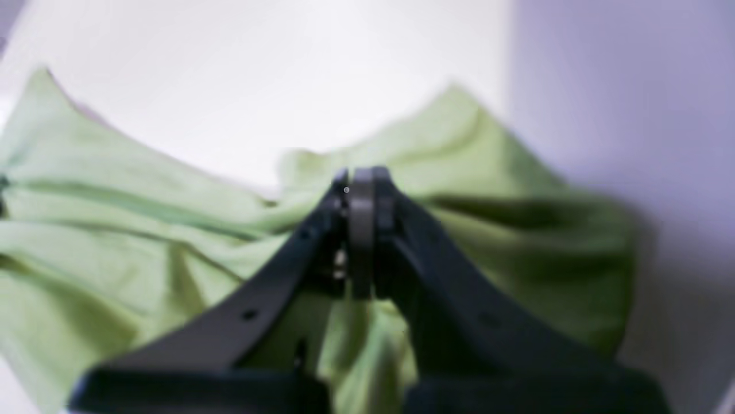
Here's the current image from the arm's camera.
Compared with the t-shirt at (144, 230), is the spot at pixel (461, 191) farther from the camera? No.
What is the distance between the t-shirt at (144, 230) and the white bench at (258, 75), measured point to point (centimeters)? 14.5 cm.
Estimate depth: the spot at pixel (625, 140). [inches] 6.2 in.
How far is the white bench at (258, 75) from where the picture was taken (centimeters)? 23.8 cm.
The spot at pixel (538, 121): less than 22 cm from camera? Yes.
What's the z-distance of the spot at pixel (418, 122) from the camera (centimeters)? 19.1 cm.
